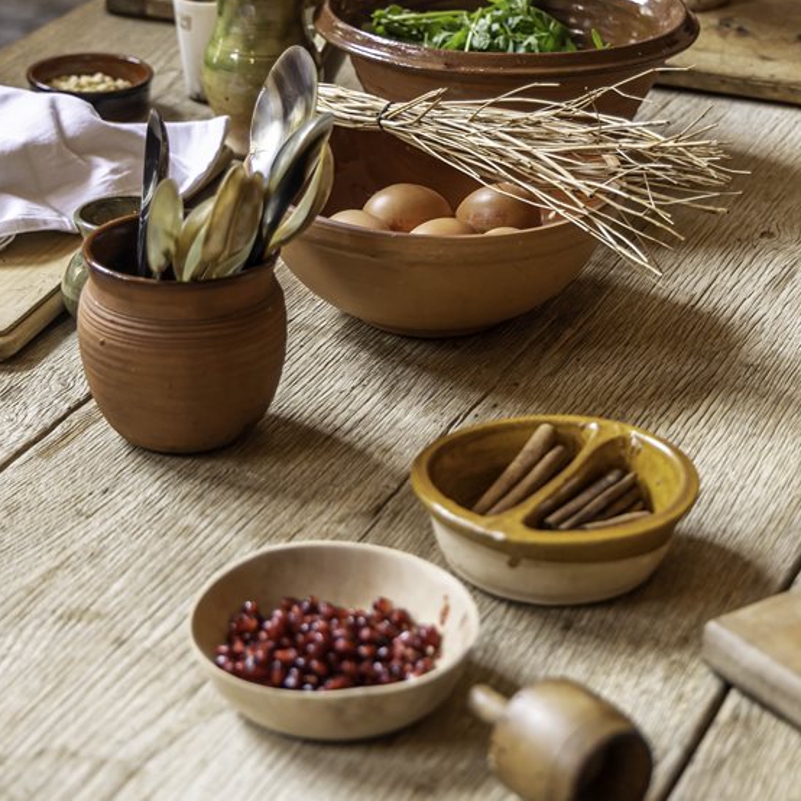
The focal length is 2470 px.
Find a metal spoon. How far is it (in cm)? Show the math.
Location: (151, 181)
Edge pixels: (139, 276), (155, 110)
Span in pixels = √((155 - 139)² + (276 - 110)²) = 167 px
Actual span ≈ 10.5 cm
Distance = focal length × actual span / span in pixels = 2470 × 10.5 / 167 = 155.3 cm
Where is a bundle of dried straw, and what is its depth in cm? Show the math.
Location: (558, 158)
Edge pixels: (318, 97), (732, 193)
Span in pixels = √((732 - 318)² + (193 - 97)²) = 425 px
Actual span ≈ 30.6 cm
Distance = focal length × actual span / span in pixels = 2470 × 30.6 / 425 = 177.8 cm
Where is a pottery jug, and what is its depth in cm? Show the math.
Location: (177, 347)
Edge pixels: (87, 284), (266, 411)
Span in pixels = √((266 - 87)² + (411 - 284)²) = 219 px
Actual span ≈ 13.7 cm
Distance = focal length × actual span / span in pixels = 2470 × 13.7 / 219 = 154.5 cm
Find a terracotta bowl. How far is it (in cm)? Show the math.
Location: (427, 262)
Edge pixels: (314, 221), (563, 288)
Span in pixels = √((563 - 314)² + (288 - 221)²) = 258 px
Actual span ≈ 17.6 cm
Distance = focal length × actual span / span in pixels = 2470 × 17.6 / 258 = 168.5 cm
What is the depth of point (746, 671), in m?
1.346
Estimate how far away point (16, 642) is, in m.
1.409
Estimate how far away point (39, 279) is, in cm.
183.0
